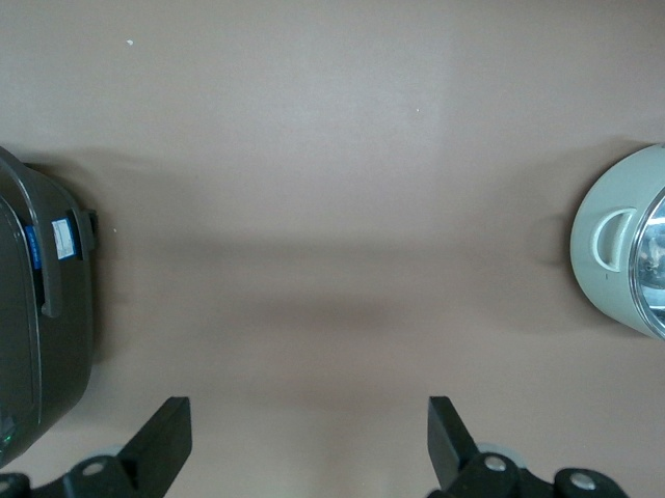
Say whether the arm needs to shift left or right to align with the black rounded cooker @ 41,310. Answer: left
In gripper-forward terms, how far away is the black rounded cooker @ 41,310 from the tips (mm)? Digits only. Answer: 262
